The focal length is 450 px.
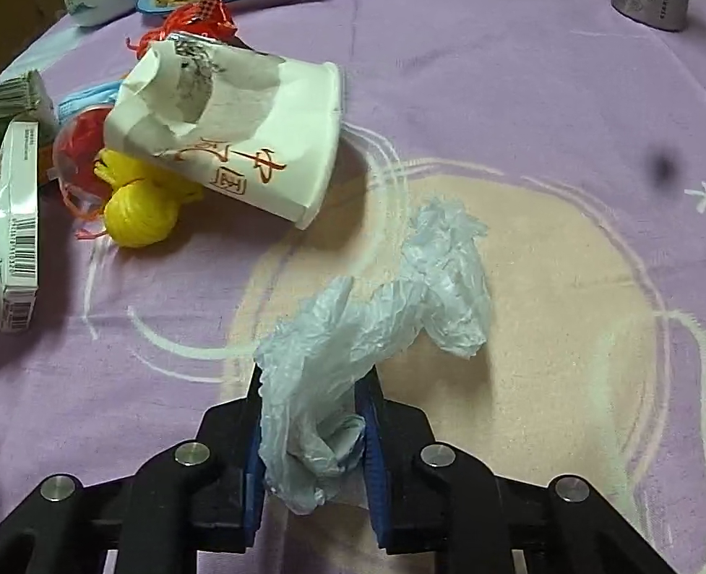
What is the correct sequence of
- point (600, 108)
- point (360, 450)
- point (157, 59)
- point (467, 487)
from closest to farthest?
point (467, 487) < point (360, 450) < point (157, 59) < point (600, 108)

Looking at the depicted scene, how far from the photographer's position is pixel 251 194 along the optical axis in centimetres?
14.4

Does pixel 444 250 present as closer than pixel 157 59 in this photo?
Yes

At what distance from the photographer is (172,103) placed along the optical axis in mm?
141

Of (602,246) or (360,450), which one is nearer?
(360,450)

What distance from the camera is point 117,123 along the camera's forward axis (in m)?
0.131

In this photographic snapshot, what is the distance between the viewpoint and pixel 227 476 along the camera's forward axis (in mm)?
74

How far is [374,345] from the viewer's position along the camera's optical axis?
0.331 ft

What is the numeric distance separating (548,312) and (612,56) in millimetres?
205

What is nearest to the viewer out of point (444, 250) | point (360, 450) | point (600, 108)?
point (360, 450)

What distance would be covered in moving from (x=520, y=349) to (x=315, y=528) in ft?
0.274

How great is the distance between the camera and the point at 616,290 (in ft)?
0.461

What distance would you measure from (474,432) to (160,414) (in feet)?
0.340

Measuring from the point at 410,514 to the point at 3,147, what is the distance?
0.236m

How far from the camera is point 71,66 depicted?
1.190 ft

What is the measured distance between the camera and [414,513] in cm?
6.8

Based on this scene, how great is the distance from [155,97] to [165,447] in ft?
0.402

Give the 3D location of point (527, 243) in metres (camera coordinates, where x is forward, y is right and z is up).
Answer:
(0.158, 0.066, 0.016)

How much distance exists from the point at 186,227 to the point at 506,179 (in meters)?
0.142

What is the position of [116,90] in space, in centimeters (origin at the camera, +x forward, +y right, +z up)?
(20.9, -13.3, 11.1)

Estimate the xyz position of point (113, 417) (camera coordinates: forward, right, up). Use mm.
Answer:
(142, -87, -49)

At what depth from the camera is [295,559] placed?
11.0 cm

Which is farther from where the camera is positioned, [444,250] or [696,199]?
[696,199]
